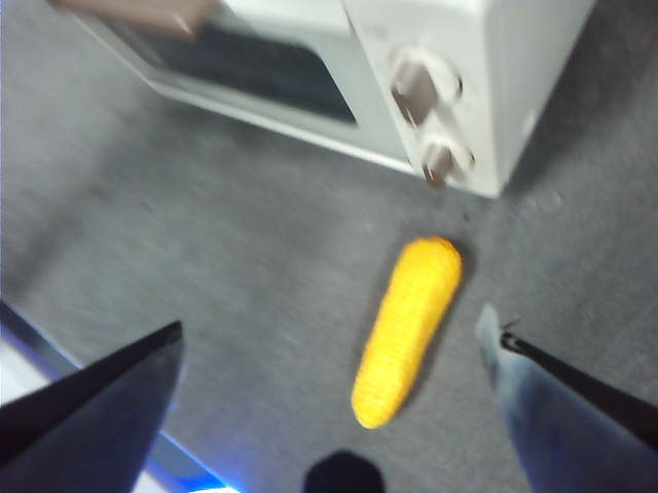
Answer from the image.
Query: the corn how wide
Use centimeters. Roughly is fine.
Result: Roughly 4 cm
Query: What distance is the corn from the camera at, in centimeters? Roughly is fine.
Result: Roughly 31 cm
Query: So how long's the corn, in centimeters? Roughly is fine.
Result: Roughly 13 cm
